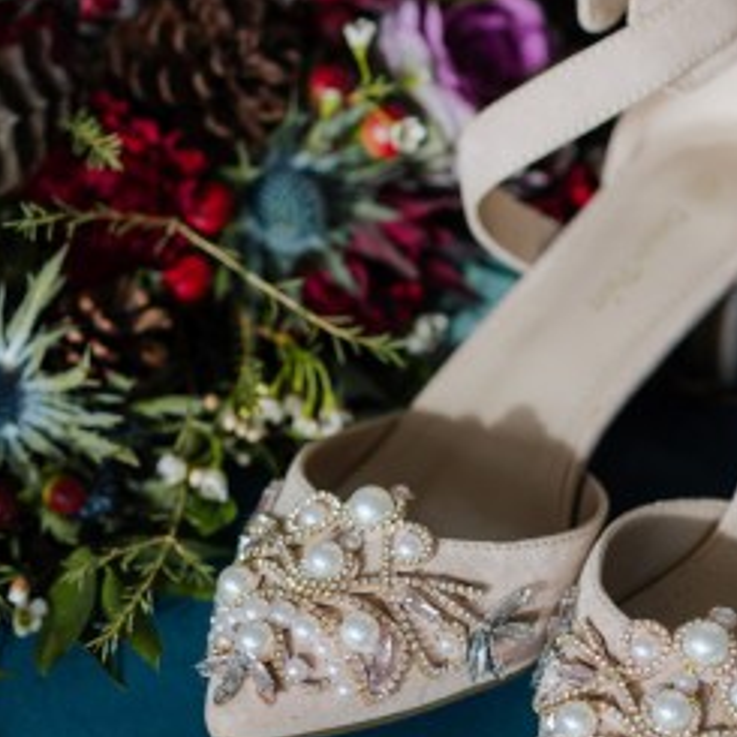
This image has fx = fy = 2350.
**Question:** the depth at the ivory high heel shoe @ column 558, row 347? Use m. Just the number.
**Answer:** 0.561

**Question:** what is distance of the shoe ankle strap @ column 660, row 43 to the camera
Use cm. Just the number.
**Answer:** 52.3

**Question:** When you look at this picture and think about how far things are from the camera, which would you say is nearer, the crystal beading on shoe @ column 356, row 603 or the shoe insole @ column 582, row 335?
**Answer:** crystal beading on shoe

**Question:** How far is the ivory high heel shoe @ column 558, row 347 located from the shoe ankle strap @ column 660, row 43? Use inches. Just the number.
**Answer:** 3.2

